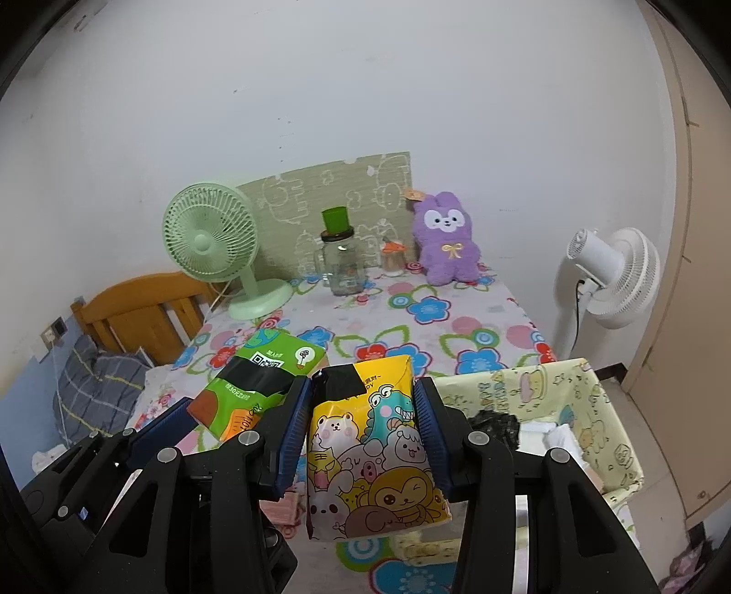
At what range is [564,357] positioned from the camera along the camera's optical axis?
70.9 cm

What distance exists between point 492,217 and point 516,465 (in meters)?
0.709

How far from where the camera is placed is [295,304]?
625 mm

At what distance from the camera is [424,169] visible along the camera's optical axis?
59.4 centimetres

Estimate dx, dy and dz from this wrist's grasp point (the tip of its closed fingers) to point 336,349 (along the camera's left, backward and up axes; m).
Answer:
(0.045, -0.336, -0.023)

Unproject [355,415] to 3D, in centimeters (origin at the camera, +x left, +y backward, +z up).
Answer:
(0.3, -10.0, -3.8)

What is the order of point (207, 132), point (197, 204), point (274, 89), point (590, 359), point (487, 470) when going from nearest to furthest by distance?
point (487, 470)
point (197, 204)
point (274, 89)
point (207, 132)
point (590, 359)

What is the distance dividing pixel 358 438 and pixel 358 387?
0.85 inches

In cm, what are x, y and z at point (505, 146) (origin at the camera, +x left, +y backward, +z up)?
(-34.9, -54.1, 41.0)

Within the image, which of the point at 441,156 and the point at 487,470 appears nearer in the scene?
the point at 487,470

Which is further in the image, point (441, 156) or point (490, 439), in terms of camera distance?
point (441, 156)

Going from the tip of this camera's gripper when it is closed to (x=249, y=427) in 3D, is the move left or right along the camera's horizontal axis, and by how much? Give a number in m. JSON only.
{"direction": "left", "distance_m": 0.053}

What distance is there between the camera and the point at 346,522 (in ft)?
0.247

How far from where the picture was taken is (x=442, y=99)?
0.495 m

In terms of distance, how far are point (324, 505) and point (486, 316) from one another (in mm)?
455

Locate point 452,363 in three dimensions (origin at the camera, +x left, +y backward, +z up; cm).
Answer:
(-12.9, -39.2, -7.3)

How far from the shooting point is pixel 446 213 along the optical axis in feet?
1.899

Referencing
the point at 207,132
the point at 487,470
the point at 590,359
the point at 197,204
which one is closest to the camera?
the point at 487,470

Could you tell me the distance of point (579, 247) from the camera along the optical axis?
20.82 inches

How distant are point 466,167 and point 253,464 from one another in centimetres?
70.7

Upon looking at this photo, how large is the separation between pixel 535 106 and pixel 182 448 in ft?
3.343

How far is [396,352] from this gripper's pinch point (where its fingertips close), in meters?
0.309

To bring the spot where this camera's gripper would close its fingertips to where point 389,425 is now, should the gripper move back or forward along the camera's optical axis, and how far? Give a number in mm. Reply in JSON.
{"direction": "back", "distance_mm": 36}

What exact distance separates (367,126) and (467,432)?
65.8cm

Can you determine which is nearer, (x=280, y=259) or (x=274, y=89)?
(x=274, y=89)

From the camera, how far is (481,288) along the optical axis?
1.810ft

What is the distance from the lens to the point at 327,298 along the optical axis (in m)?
0.623
